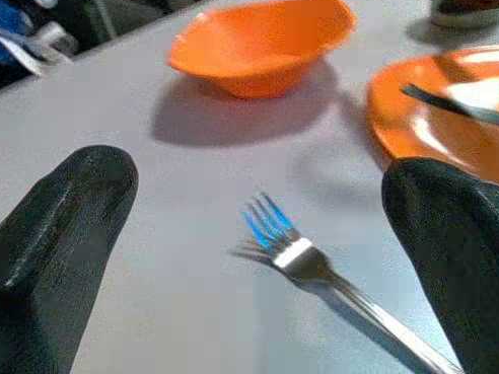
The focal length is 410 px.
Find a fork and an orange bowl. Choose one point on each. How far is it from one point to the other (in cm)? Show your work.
Fork: pixel (279, 246), depth: about 25.8 cm
Orange bowl: pixel (257, 49), depth: about 48.7 cm
Offset across the image: about 16.9 cm
Depth offset = 48.7 - 25.8 = 22.9 cm
Distance = sqrt(offset across the image^2 + depth offset^2) = sqrt(16.9^2 + 22.9^2) = 28.5 cm
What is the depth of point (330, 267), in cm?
23.9
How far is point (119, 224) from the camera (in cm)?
9.2
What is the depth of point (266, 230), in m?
0.272
